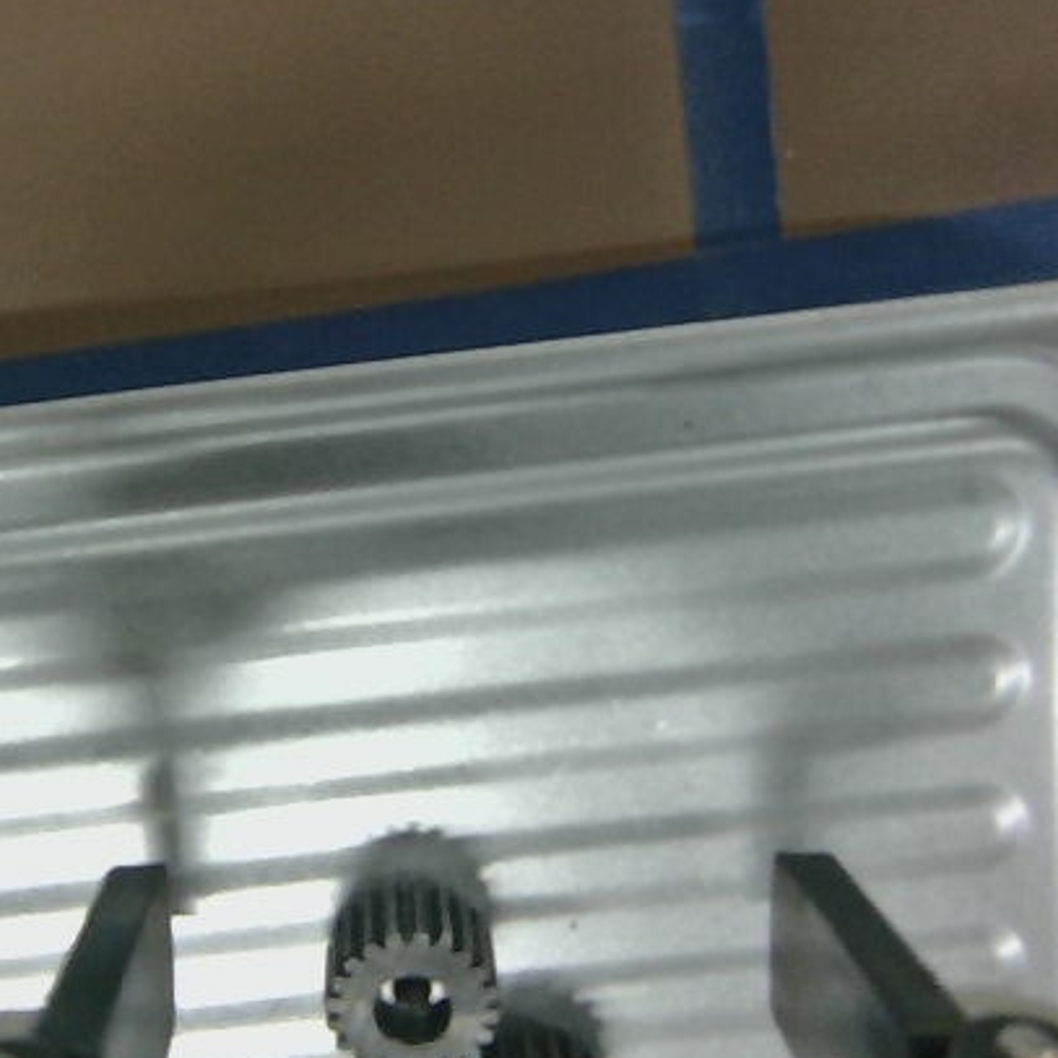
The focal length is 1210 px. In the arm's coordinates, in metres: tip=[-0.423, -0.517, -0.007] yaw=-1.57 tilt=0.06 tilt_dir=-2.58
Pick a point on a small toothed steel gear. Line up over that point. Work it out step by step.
Small toothed steel gear: pixel (409, 963)
Spot straight below the gripper: (466, 905)
Error right in the image ~ -0.009 m
Error up in the image ~ 0.002 m
Image right, in the arm's axes = (cos(yaw), sin(yaw)) = (cos(-1.57), sin(-1.57)) = (0.001, -1.000)
Image up, in the arm's axes = (-sin(yaw), cos(yaw)) = (1.000, 0.001)
Move = error right * image right + error up * image up = -0.009 * (0.001, -1.000) + 0.002 * (1.000, 0.001) = (0.002, 0.009) m
New position = tip + move = (-0.423, -0.517) + (0.002, 0.009) = (-0.421, -0.508) m
Distance to move = sqrt(0.002**2 + 0.009**2) = 0.009 m
Already lined up (within 0.02 m)? 0.009 < 0.02, so yes
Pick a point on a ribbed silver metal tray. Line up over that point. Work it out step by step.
Ribbed silver metal tray: pixel (651, 612)
Spot straight below the gripper: (466, 905)
Error right in the image ~ 0.022 m
Error up in the image ~ 0.042 m
Image right, in the arm's axes = (cos(yaw), sin(yaw)) = (cos(-1.57), sin(-1.57)) = (0.001, -1.000)
Image up, in the arm's axes = (-sin(yaw), cos(yaw)) = (1.000, 0.001)
Move = error right * image right + error up * image up = 0.022 * (0.001, -1.000) + 0.042 * (1.000, 0.001) = (0.042, -0.022) m
New position = tip + move = (-0.423, -0.517) + (0.042, -0.022) = (-0.381, -0.539) m
Distance to move = sqrt(0.042**2 + (-0.022)**2) = 0.047 m
Already lined up (within 0.02 m)? 0.047 >= 0.02, so no
